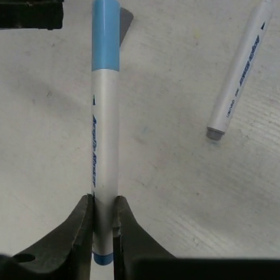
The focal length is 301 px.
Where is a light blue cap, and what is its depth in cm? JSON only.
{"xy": [105, 30], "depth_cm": 12.8}
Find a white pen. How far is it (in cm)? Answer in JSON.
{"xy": [103, 143], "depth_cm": 13.5}
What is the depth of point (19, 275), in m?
0.043
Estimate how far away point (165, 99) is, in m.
0.233
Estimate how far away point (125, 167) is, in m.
0.252
